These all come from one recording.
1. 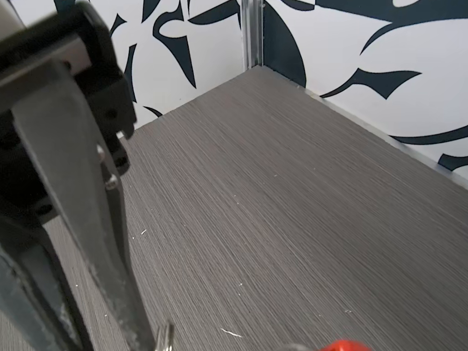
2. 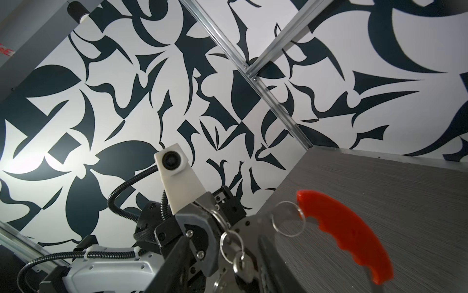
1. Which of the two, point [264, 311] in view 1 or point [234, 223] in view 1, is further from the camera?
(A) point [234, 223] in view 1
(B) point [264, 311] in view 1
(A) point [234, 223] in view 1
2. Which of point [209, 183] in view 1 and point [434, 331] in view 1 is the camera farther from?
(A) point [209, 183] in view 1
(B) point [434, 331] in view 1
(A) point [209, 183] in view 1
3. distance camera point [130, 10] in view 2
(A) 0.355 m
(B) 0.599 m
(B) 0.599 m
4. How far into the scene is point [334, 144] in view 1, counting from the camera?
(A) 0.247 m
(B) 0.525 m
(B) 0.525 m
